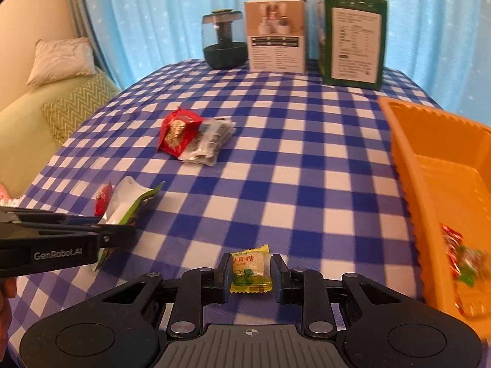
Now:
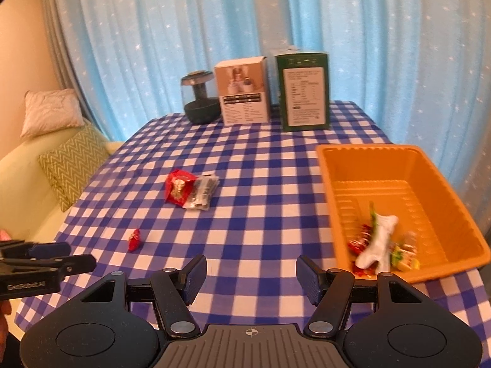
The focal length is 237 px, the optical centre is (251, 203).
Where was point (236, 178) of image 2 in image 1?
[260, 128]
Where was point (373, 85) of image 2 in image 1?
[424, 58]
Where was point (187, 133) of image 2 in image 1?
[204, 77]
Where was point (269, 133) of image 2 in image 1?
[306, 83]
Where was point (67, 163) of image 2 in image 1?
[71, 112]
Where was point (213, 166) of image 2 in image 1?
[230, 111]
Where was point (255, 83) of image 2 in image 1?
[293, 24]
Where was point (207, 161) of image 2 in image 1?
[223, 105]
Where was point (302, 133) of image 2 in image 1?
[348, 89]
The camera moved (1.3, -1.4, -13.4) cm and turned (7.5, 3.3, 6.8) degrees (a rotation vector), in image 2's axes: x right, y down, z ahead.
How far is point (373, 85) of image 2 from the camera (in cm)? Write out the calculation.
Match in image 1: (424, 58)
Lens distortion: too large to triangulate
Depth by eye ≈ 72.4 cm
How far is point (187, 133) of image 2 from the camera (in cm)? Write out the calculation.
Match in image 1: (204, 77)
Lens distortion: too large to triangulate
Depth by eye ≈ 67.3 cm
